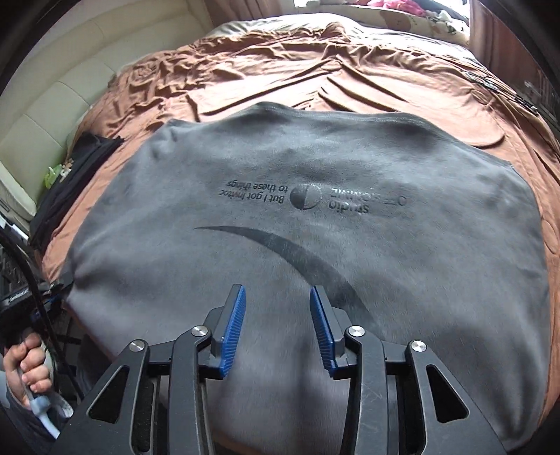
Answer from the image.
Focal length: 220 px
In the real scene, pixel (250, 177) and pixel (107, 165) are separated by 408 mm, point to point.
Between pixel (180, 197) and pixel (211, 268), the lens is nearest to pixel (211, 268).
Of pixel (107, 165) and pixel (241, 417), the one farther from the camera is pixel (107, 165).
The camera sees pixel (378, 322) at a depth of 121 mm.
Seen from the camera, pixel (204, 210) lies at a depth of 205 mm.
The depth of pixel (250, 177) is 216 mm.
